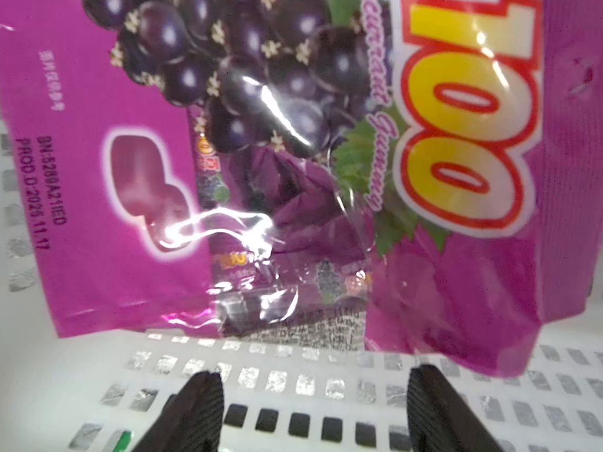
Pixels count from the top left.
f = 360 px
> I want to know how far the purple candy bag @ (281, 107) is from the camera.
95 millimeters
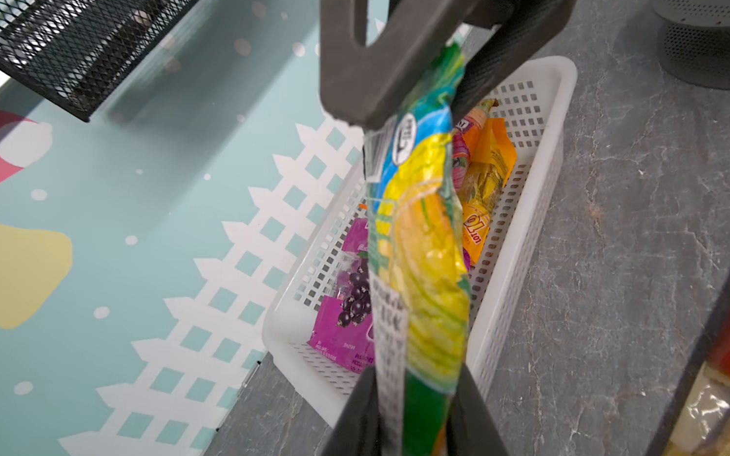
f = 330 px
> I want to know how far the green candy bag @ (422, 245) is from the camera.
67 millimeters
